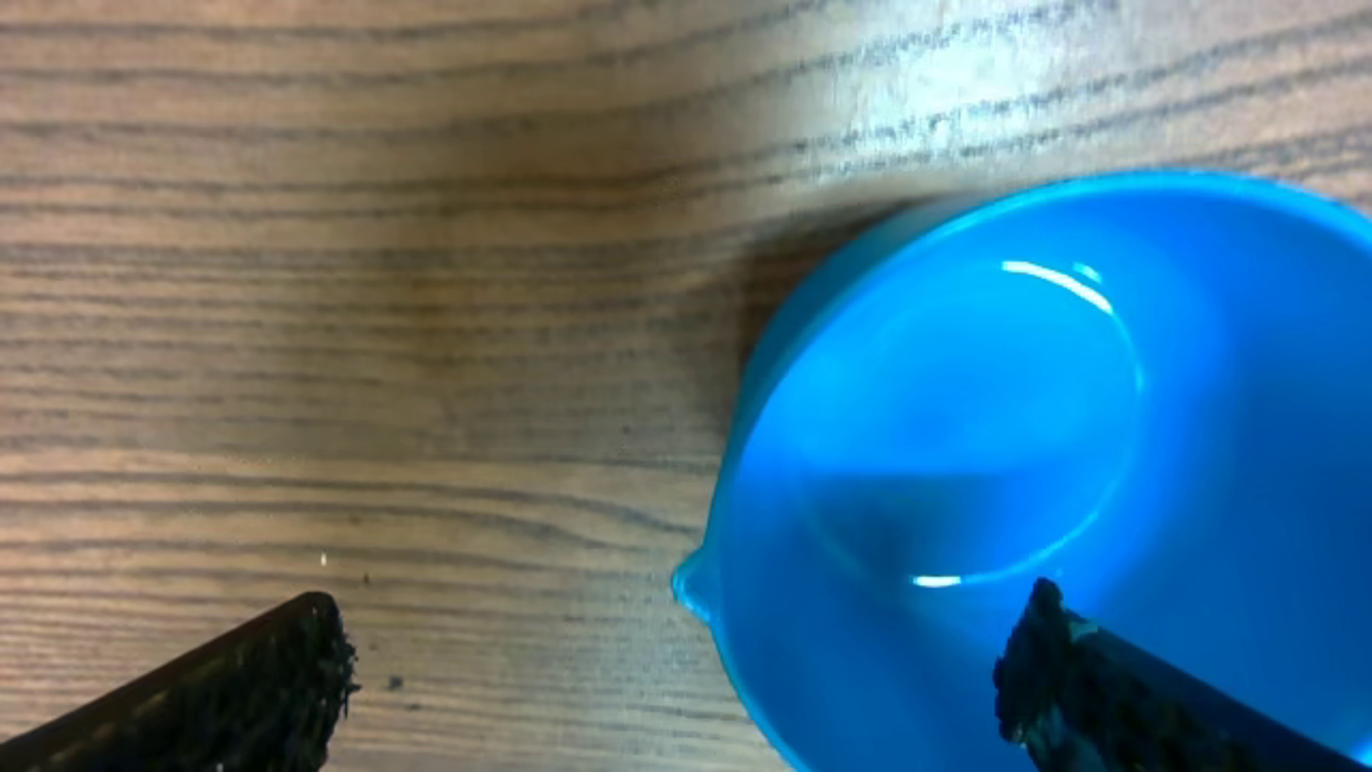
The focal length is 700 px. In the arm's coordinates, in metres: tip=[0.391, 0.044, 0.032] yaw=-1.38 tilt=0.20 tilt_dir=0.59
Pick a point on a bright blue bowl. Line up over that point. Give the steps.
Bright blue bowl: at (1055, 397)
Going straight down, the gripper lands at: (699, 512)
Gap right in the image ~ 0.059 m
Gap up in the image ~ 0.026 m
Image right, in the arm's axes = (cos(yaw), sin(yaw)) = (cos(-1.38), sin(-1.38)) = (0.190, -0.982)
Image up, in the arm's axes = (-sin(yaw), cos(yaw)) = (0.982, 0.190)
Move = gap right * image right + gap up * image up = 0.059 * (0.190, -0.982) + 0.026 * (0.982, 0.190) = (0.037, -0.053) m
New position = tip + move = (0.391, 0.044) + (0.037, -0.053) = (0.428, -0.009) m
Distance to move = sqrt(0.037**2 + (-0.053)**2) = 0.065 m
Lined up before moving (within 0.02 m)? 0.065 >= 0.02, so no
